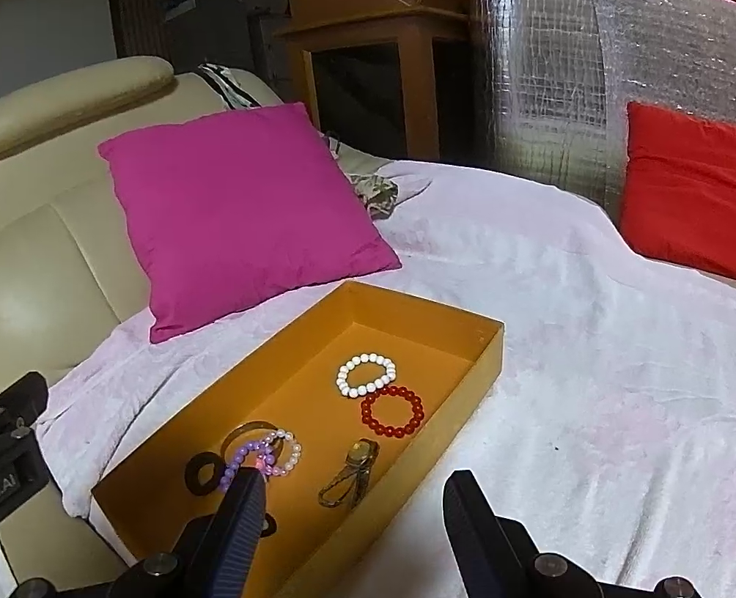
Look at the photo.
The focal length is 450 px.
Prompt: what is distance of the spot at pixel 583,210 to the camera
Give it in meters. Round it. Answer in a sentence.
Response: Measured from the camera, the spot at pixel 583,210 is 0.74 m away.

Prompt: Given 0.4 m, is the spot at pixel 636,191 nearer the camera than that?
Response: no

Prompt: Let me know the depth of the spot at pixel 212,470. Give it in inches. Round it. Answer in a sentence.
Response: The spot at pixel 212,470 is at a depth of 15 in.

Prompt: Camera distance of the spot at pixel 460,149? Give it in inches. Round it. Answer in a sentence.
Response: From where the picture was taken, the spot at pixel 460,149 is about 45 in away.

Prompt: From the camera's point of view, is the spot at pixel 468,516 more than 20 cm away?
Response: no

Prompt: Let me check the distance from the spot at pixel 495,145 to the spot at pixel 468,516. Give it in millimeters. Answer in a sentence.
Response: The spot at pixel 495,145 and the spot at pixel 468,516 sit about 1225 mm from each other.

